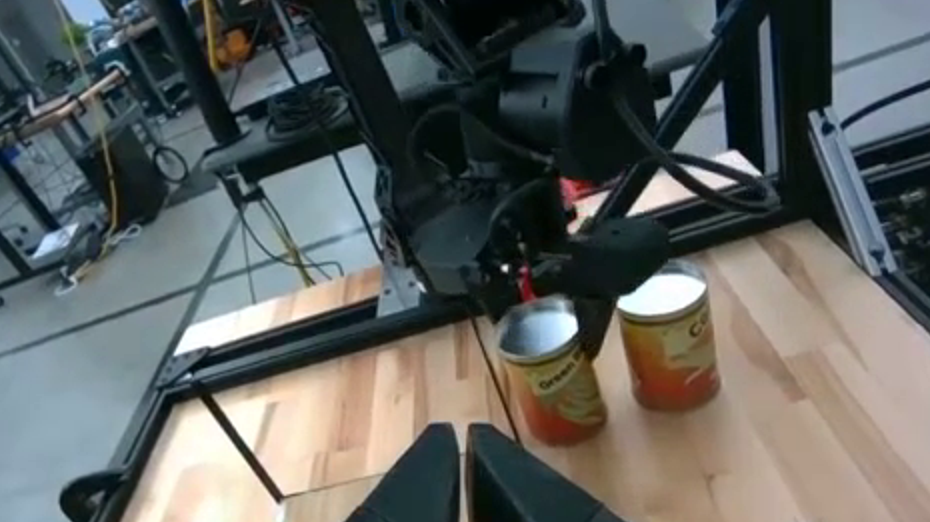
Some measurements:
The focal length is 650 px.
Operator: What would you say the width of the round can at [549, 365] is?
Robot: 6.0 cm
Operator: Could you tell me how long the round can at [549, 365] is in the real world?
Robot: 11.6 cm
